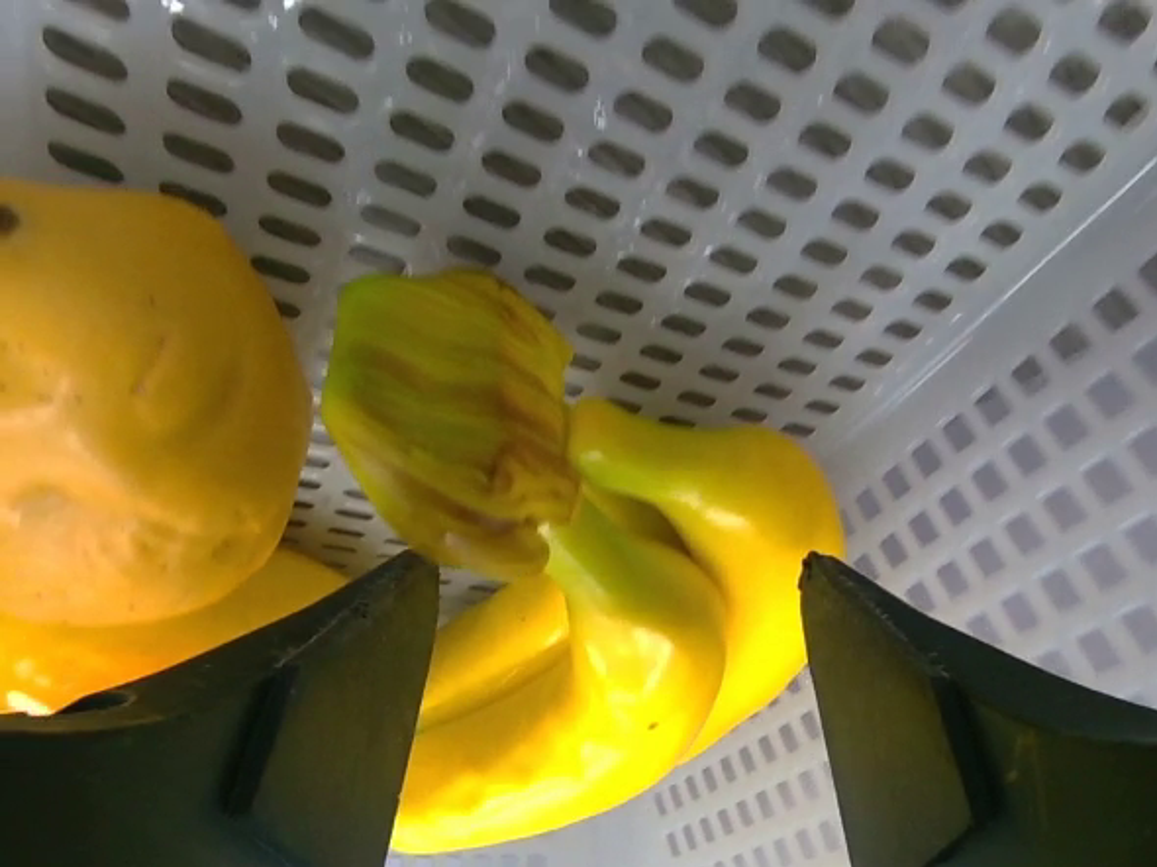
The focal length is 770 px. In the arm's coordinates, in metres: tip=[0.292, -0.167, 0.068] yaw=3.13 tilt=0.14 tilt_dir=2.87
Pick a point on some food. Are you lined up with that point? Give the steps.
Food: pixel (153, 393)
Going straight down, the gripper lands at: (616, 562)
Offset right in the image: about -0.063 m
Offset up in the image: about 0.053 m
Image right, in the arm's axes = (cos(yaw), sin(yaw)) = (cos(3.13), sin(3.13)) = (-1.000, 0.012)
Image up, in the arm's axes = (-sin(yaw), cos(yaw)) = (-0.012, -1.000)
Move = offset right * image right + offset up * image up = -0.063 * (-1.000, 0.012) + 0.053 * (-0.012, -1.000) = (0.062, -0.054) m
New position = tip + move = (0.292, -0.167) + (0.062, -0.054) = (0.354, -0.221) m
Length of the move = sqrt(0.062^2 + (-0.054)^2) = 0.082 m
Lined up (within 0.02 m)? 0.082 >= 0.02, so no
